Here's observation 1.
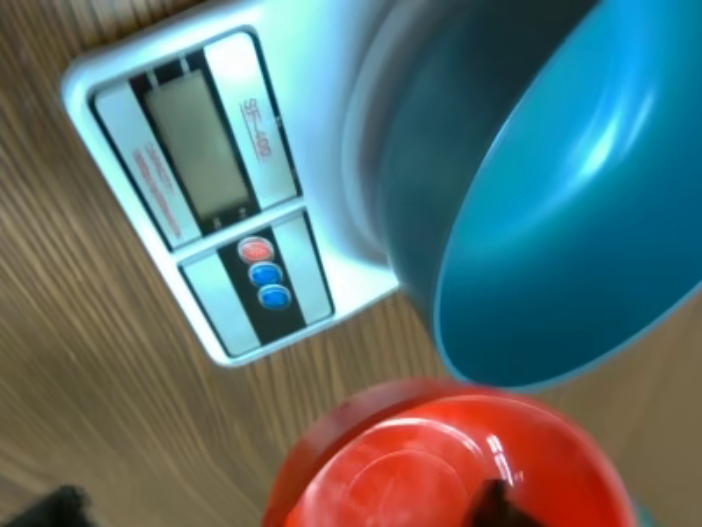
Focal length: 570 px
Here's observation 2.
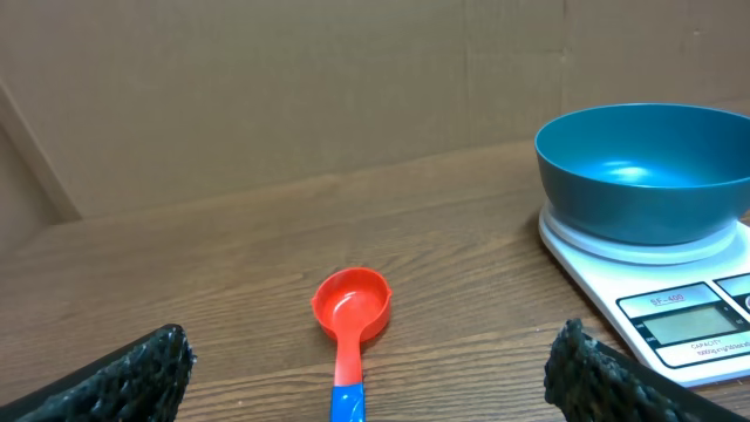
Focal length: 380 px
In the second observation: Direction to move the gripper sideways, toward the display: right.
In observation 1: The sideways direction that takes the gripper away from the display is right.
